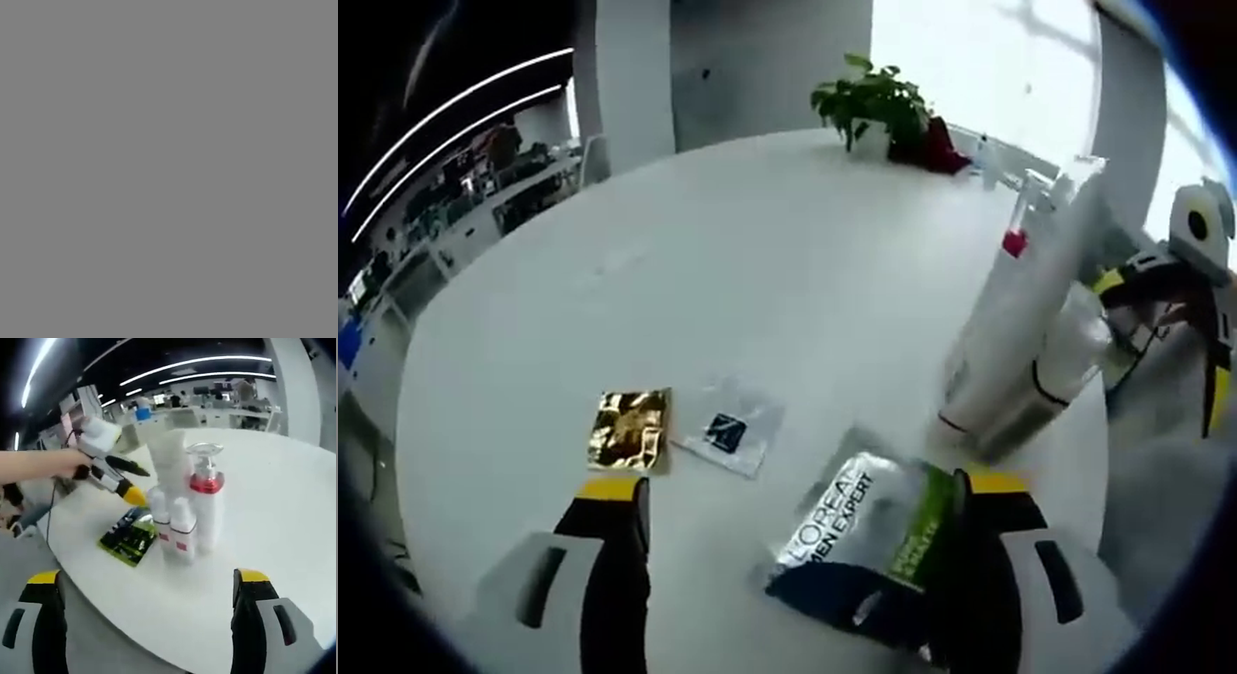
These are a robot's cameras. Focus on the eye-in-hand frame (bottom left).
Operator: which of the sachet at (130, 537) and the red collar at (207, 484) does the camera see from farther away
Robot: the sachet
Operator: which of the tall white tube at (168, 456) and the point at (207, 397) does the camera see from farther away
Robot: the point at (207, 397)
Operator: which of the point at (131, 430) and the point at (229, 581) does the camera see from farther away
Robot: the point at (131, 430)
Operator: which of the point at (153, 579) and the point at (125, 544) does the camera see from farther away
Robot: the point at (125, 544)
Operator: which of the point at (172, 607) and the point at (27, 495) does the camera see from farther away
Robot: the point at (27, 495)
